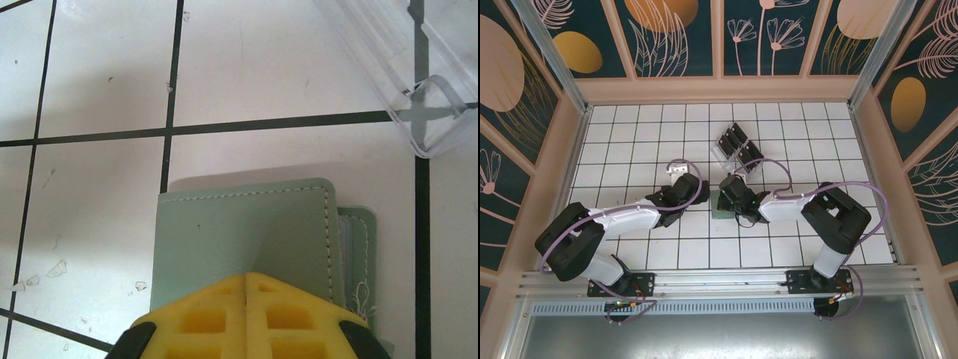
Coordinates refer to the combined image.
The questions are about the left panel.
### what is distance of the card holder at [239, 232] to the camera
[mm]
116 mm

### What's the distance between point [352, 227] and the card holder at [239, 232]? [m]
0.042 m

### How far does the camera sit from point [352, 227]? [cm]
9.7 cm

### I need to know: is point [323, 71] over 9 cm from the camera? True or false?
True

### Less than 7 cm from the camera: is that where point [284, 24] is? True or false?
False

